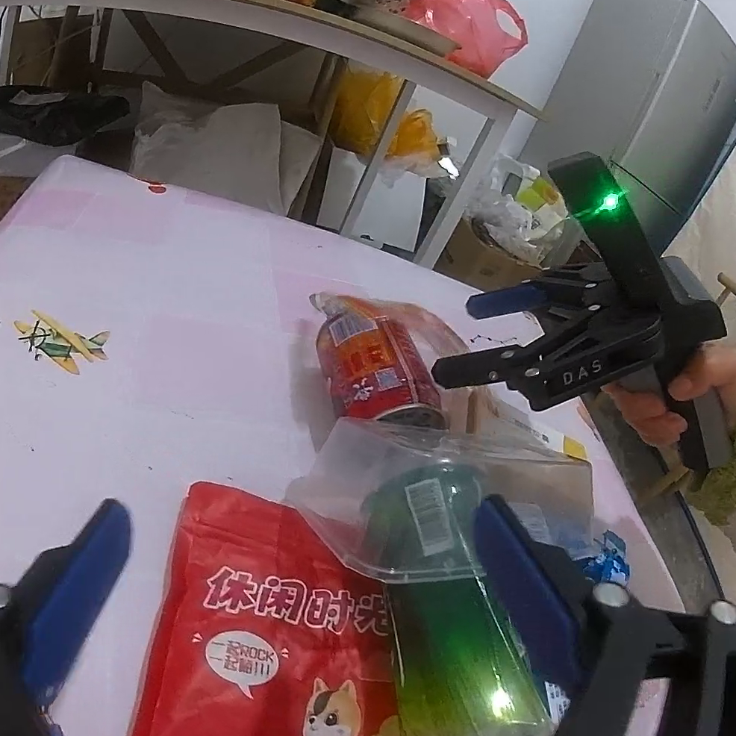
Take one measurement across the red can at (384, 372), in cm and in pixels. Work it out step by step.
Physical size ≈ 5.9 cm
Opposite edges: (330, 392), (421, 360)
Size in pixels = √((421 − 330)² + (392 − 360)²) = 96 px
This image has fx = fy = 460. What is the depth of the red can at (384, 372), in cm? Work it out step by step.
Distance = focal length × physical size ÷ size in pixels = 460 × 5.9 ÷ 96 = 28.3 cm
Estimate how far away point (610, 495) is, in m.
0.35
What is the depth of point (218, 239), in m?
0.43
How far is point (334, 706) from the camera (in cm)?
16.9
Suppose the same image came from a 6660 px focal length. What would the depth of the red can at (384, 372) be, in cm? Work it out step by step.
Distance = focal length × physical size ÷ size in pixels = 6660 × 5.9 ÷ 96 = 409.3 cm
